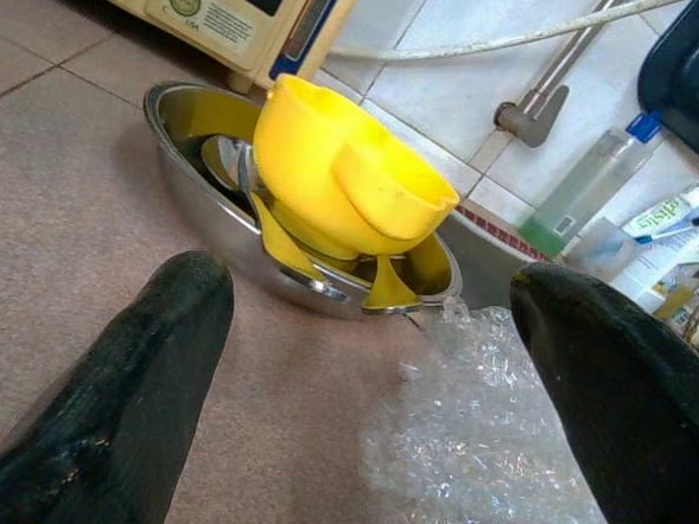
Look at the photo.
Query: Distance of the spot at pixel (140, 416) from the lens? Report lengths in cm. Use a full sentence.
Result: Relative to the camera, the spot at pixel (140, 416) sits at a depth of 6.2 centimeters.
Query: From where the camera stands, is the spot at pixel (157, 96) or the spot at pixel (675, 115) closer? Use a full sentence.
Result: Of the spot at pixel (157, 96) and the spot at pixel (675, 115), nearest the camera position is the spot at pixel (157, 96).
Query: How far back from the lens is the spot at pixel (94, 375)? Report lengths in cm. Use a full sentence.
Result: From the lens, the spot at pixel (94, 375) is about 6.1 centimeters away.
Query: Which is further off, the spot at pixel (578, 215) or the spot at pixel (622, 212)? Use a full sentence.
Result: Of the spot at pixel (578, 215) and the spot at pixel (622, 212), the camera is farther from the spot at pixel (622, 212).
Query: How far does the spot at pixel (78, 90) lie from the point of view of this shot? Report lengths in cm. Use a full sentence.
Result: By my estimate, the spot at pixel (78, 90) is 22.8 centimeters from the camera.
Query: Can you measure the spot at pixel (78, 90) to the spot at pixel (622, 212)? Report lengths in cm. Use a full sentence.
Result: The distance separating the spot at pixel (78, 90) and the spot at pixel (622, 212) is roughly 70.8 centimeters.
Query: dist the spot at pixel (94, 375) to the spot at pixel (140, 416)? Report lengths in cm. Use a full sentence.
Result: The Euclidean distance from the spot at pixel (94, 375) to the spot at pixel (140, 416) measures 0.8 centimeters.
